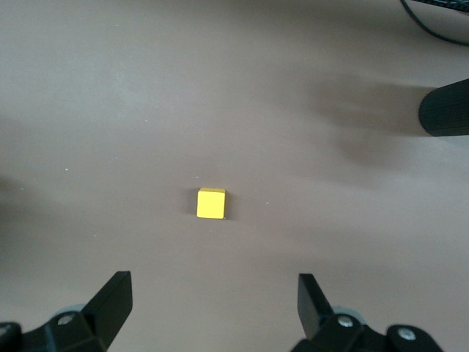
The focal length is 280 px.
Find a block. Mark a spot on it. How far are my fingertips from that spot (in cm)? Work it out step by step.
Where the fingertips would meet: pixel (217, 280), depth ≈ 16.4 cm
Block: pixel (211, 203), depth ≈ 52.9 cm
Ahead = object depth - fingertip depth = 52.9 - 16.4 = 36.5 cm
Right of the fingertips ≈ -3.6 cm
Down from the fingertips ≈ -1.1 cm
Total distance = √(ahead² + right² + down²) = √(36.5² + (-3.6)² + (-1.1)²) = 36.7 cm
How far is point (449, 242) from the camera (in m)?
0.585
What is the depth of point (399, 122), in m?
0.562
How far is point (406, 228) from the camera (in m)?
0.583
